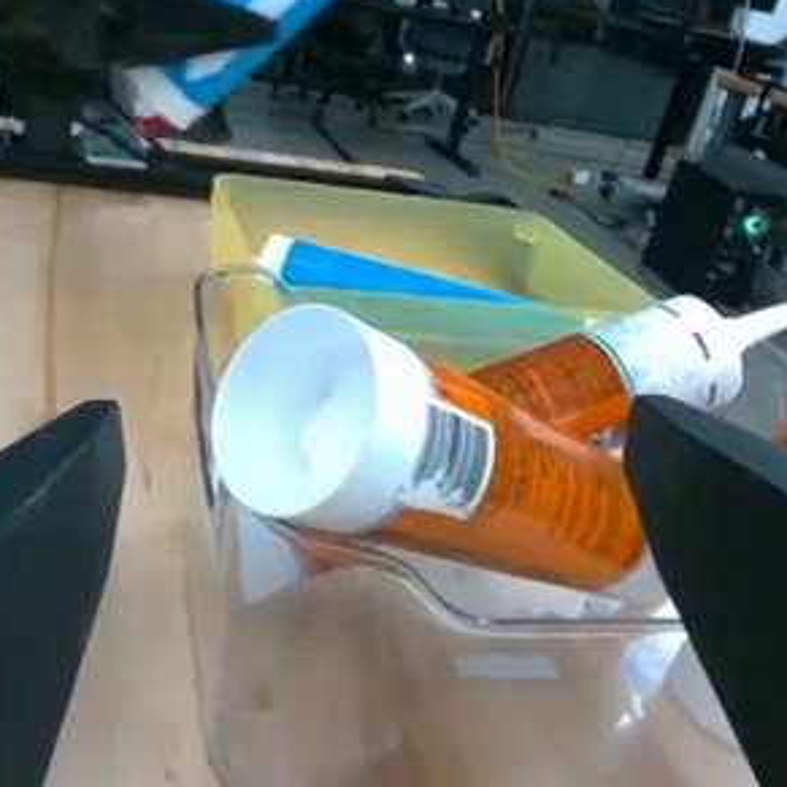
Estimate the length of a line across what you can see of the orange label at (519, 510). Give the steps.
Real size ~ 4.0 cm
Endpoints: (497, 569), (550, 427)
Size in the image = sqrt((550 - 497)**2 + (569 - 427)**2) = 152 px
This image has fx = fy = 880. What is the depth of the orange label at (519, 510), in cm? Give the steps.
Distance = focal length * real size / size in the image = 880 * 4.0 / 152 = 23.2 cm
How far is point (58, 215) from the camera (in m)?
0.65
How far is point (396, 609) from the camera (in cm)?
33.4
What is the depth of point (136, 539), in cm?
34.2
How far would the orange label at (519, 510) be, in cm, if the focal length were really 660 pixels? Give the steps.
Distance = focal length * real size / size in the image = 660 * 4.0 / 152 = 17.4 cm
